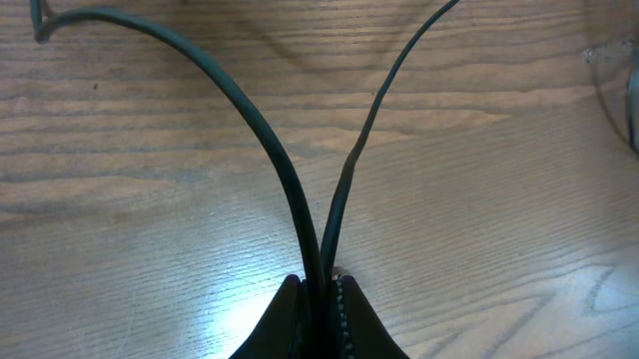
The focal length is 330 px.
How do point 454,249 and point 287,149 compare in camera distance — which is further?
point 454,249

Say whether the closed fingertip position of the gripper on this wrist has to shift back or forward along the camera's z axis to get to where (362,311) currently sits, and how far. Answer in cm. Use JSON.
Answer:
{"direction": "back", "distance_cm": 2.4}

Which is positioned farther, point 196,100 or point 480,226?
point 480,226

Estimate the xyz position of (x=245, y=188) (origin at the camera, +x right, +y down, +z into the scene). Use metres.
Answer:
(-0.055, 0.006, 0.231)

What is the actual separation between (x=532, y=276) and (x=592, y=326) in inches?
4.17

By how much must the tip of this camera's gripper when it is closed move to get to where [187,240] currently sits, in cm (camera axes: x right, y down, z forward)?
(-9.1, 0.8, 12.7)

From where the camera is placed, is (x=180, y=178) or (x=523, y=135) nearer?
(x=180, y=178)

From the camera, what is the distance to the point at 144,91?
0.210 m

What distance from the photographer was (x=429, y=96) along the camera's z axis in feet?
0.886

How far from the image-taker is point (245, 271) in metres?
0.234

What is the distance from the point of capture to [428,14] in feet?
0.873

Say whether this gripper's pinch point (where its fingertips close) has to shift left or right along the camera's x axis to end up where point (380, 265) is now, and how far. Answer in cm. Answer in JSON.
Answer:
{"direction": "right", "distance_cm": 4.9}

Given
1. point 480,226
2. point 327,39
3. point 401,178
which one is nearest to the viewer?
point 327,39

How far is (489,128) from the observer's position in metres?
0.289

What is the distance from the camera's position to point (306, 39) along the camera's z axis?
238mm

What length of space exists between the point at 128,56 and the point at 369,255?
0.729 ft

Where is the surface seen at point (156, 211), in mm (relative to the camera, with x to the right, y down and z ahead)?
(-111, 21, 215)

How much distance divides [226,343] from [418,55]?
268 millimetres

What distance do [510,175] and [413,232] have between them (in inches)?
4.43

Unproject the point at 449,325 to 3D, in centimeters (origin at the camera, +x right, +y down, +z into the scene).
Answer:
(11.4, 13.0, 28.8)

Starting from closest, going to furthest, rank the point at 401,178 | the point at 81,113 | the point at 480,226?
the point at 81,113
the point at 401,178
the point at 480,226

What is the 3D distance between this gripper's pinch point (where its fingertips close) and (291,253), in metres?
0.151

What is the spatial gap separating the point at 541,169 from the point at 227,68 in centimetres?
29.7

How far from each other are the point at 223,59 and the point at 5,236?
0.171 meters

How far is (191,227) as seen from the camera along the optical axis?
22.2 cm

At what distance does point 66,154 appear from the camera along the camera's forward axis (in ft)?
0.653

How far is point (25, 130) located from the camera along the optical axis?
192 mm
